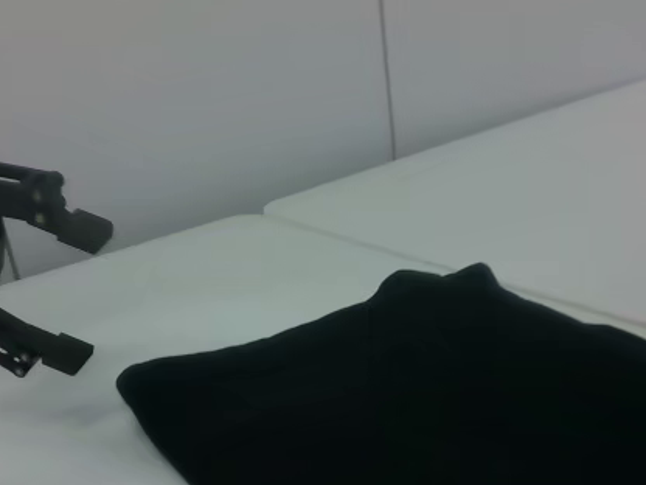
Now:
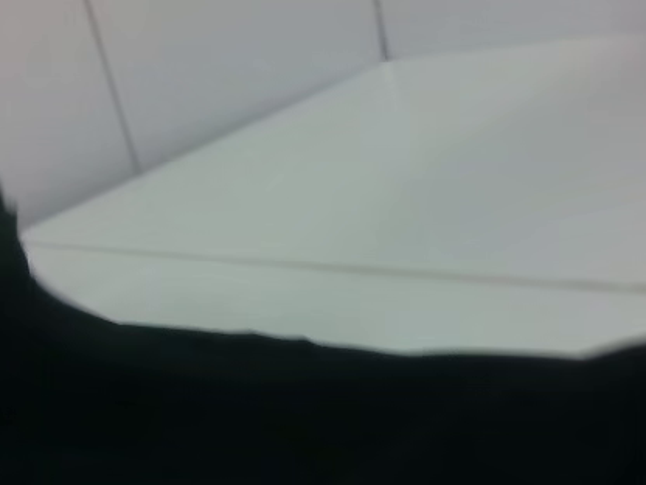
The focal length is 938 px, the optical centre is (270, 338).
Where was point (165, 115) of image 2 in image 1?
[435, 101]
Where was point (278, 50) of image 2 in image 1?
[571, 44]
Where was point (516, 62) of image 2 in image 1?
out of view
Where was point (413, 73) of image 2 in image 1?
out of view
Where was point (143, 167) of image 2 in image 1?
[402, 152]
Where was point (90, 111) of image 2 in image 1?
[360, 88]
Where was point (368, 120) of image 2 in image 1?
out of view
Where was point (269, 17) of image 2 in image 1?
[568, 7]
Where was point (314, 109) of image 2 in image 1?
[599, 114]
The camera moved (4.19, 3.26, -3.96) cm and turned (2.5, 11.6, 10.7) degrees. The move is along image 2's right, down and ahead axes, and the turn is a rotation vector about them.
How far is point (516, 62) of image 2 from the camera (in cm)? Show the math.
Same point in image 1: out of view, so can't triangulate
Depth by eye ~ 102.2 cm
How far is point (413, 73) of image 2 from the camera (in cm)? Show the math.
Same point in image 1: out of view, so can't triangulate
Depth by eye ~ 112.7 cm
